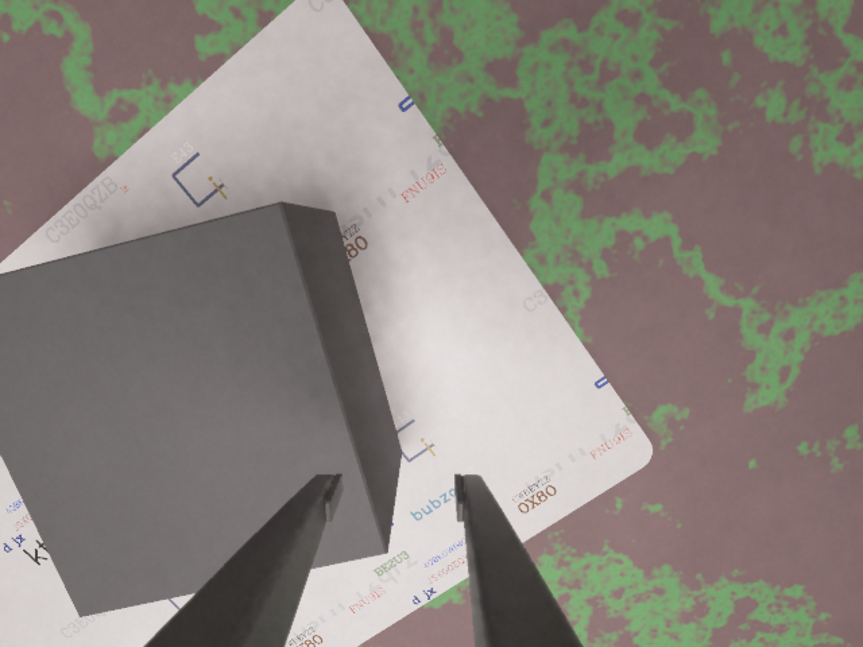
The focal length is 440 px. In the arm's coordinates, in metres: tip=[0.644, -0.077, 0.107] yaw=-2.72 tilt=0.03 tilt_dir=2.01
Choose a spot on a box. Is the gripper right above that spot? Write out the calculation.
Box: pixel (192, 402)
Spot straight below the gripper: (414, 367)
Gap right in the image ≈ -0.072 m
Gap up in the image ≈ 0.013 m (measured parallel to the ground, though from here the point appears below the landing spot)
Image right, in the arm's axes = (cos(yaw), sin(yaw)) = (cos(-2.72), sin(-2.72)) = (-0.912, -0.409)
Image up, in the arm's axes = (-sin(yaw), cos(yaw)) = (0.409, -0.912)
Move = gap right * image right + gap up * image up = -0.072 * (-0.912, -0.409) + 0.013 * (0.409, -0.912) = (0.071, 0.018) m
New position = tip + move = (0.644, -0.077) + (0.071, 0.018) = (0.715, -0.059) m
Length of the move = sqrt(0.071^2 + 0.018^2) = 0.073 m
Lined up (within 0.02 m)? 0.073 >= 0.02, so no
